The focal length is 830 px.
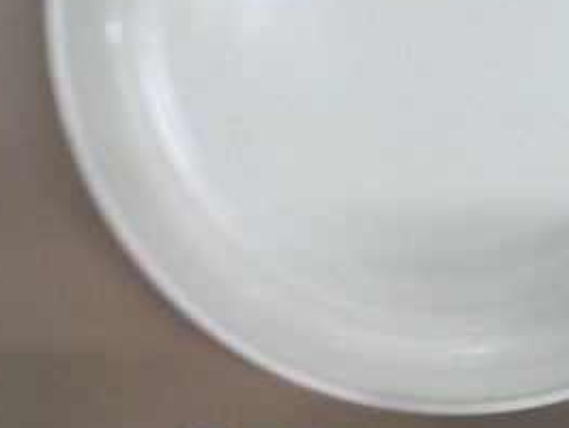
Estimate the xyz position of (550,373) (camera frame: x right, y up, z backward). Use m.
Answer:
(0.070, -0.042, -0.218)

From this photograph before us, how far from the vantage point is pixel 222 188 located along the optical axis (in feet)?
0.745

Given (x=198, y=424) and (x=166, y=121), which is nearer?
(x=166, y=121)

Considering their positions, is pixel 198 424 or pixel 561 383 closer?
pixel 561 383

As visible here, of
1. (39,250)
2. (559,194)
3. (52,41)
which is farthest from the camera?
(39,250)

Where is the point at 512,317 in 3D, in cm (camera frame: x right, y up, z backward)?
(6.2, -2.8, -22.6)

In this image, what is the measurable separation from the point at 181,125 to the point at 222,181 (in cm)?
1.9

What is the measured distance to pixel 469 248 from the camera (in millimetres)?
228

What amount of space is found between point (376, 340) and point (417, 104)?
6.5 cm

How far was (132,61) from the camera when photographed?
21.5cm

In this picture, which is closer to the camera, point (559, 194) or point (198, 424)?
point (559, 194)

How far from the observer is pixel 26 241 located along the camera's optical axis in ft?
0.796

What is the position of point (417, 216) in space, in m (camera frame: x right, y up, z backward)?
(0.037, 0.000, -0.227)

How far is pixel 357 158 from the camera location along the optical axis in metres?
0.225

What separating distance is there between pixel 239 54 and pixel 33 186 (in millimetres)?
71

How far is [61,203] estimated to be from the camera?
0.785 feet

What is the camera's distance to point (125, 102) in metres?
0.215

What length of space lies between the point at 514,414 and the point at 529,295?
0.039 metres

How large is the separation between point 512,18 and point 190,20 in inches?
3.33

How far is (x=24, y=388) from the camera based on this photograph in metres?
0.253

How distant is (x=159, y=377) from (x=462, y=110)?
117mm

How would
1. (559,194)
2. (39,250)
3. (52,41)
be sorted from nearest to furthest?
1. (52,41)
2. (559,194)
3. (39,250)

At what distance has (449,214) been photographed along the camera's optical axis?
0.226 metres
